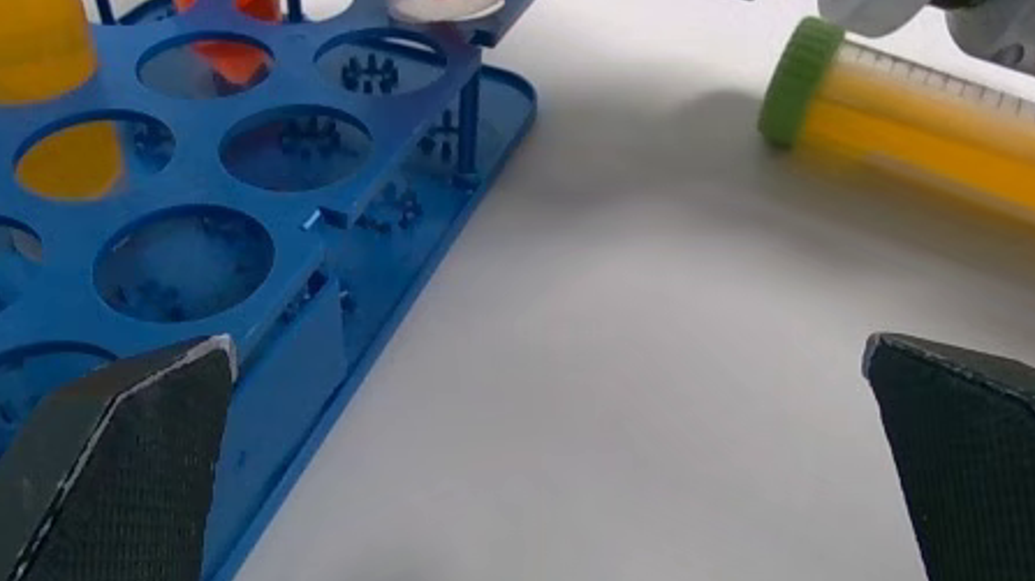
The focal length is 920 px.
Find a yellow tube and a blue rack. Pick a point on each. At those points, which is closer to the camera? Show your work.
Yellow tube: at (846, 105), depth ≈ 23.5 cm
Blue rack: at (285, 209), depth ≈ 15.7 cm
Compare the depths: 15.7 < 23.5
Answer: blue rack
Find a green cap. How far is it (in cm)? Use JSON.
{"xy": [816, 42], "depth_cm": 23.6}
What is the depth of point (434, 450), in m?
0.174
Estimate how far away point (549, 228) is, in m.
0.223
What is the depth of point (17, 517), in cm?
6.3
